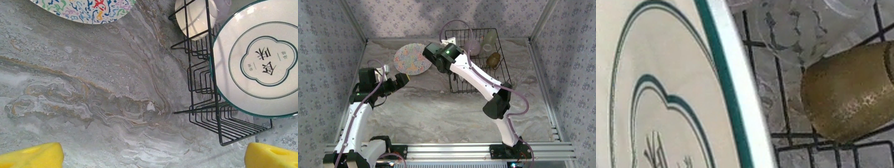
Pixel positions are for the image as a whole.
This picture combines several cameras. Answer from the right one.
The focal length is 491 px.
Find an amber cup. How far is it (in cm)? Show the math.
Pixel: (863, 89)
Endpoints: (848, 49), (878, 127)
Apparent size = sqrt((878 - 848)^2 + (127 - 49)^2) = 84 px
Actual size ≈ 6.6 cm
Depth = focal length * actual size / apparent size = 491 * 6.6 / 84 = 38.6 cm
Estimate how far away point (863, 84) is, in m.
0.366
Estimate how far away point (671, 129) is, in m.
0.150
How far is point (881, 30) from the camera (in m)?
0.431
